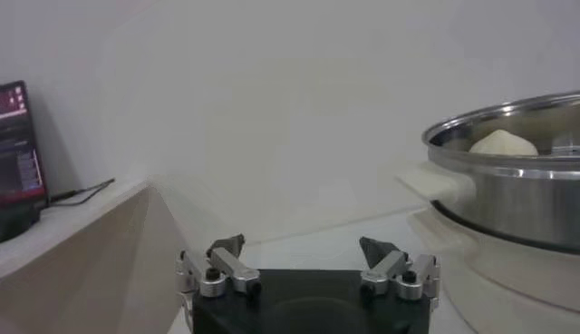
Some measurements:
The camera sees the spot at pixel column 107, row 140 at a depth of 63 cm.
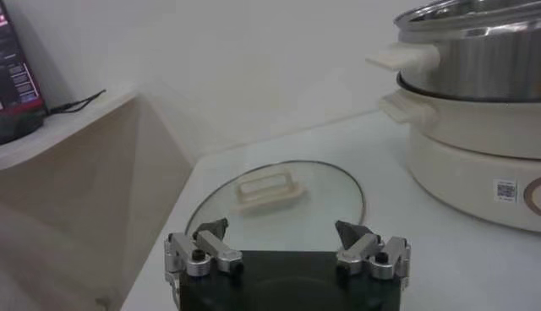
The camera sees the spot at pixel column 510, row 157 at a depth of 25 cm.
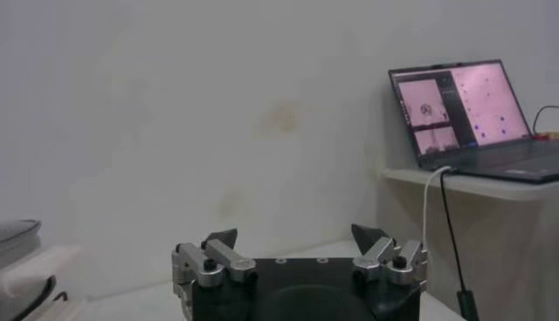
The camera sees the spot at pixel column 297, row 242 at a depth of 71 cm.
